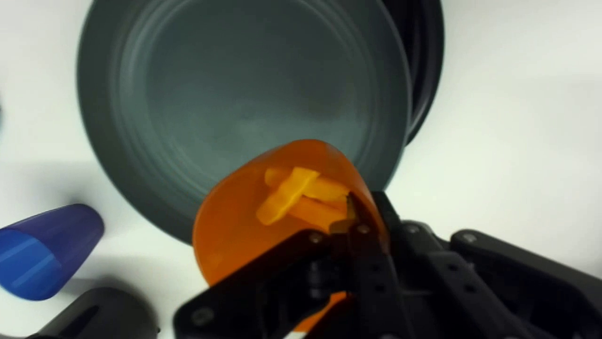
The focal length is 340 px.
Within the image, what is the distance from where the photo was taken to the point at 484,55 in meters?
0.285

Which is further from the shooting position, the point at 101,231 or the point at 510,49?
the point at 101,231

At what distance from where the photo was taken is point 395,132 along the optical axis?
262 mm

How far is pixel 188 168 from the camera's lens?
322mm

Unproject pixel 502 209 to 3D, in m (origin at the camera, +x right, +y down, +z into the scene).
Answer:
(0.189, 0.037, 0.327)

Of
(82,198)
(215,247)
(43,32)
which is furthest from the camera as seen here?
(82,198)

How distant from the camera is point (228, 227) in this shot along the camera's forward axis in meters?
0.171

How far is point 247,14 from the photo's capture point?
0.271 m

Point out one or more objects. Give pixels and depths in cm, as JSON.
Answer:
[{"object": "grey plate", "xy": [254, 84], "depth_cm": 29.6}]

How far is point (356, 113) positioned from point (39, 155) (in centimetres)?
33.4

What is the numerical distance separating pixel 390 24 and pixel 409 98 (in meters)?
0.053

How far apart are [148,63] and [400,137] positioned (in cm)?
21.1

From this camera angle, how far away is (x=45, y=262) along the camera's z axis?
36.3 centimetres

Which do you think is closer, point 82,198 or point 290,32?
point 290,32

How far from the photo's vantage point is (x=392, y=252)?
0.410 ft

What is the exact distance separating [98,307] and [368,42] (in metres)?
0.382

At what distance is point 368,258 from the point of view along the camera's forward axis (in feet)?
0.335

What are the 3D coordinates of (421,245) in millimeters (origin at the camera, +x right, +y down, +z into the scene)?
(40, 25, 116)
